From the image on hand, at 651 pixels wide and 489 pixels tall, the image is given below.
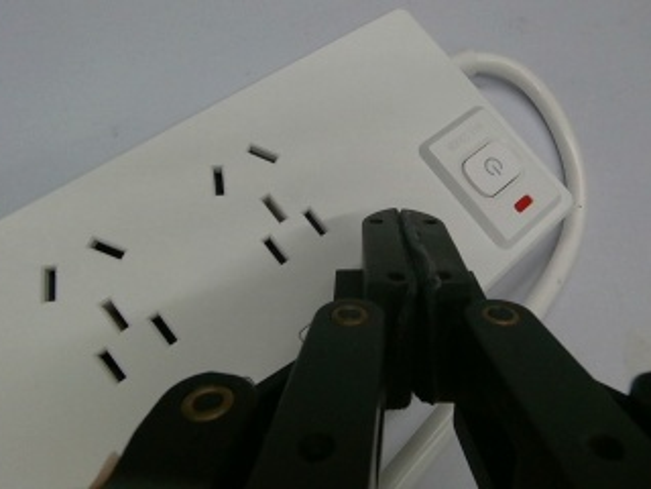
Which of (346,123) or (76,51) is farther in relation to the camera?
(76,51)

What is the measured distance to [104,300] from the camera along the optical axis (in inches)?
4.09

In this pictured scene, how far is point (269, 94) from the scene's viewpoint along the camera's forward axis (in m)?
0.124

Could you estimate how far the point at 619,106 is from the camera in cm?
16.9

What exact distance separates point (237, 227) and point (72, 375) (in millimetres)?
47

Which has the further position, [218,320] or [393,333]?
[218,320]

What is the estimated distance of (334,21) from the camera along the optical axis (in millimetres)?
164

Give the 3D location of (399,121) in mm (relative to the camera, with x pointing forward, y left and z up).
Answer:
(126, -22, 36)

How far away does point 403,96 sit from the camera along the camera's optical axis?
12.9cm

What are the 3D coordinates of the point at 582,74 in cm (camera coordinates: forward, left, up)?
(17.1, -10.6, 7.0)

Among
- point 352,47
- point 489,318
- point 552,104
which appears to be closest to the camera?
point 489,318

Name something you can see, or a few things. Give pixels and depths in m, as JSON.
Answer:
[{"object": "strip", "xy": [171, 235], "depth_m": 0.110}, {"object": "white power button", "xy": [491, 168], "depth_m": 0.122}]

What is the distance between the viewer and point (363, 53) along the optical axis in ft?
0.433

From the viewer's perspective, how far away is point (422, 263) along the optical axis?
0.272ft

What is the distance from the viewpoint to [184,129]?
11.9 cm

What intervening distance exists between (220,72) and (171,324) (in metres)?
0.091

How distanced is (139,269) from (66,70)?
82mm

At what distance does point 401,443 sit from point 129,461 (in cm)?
8.9
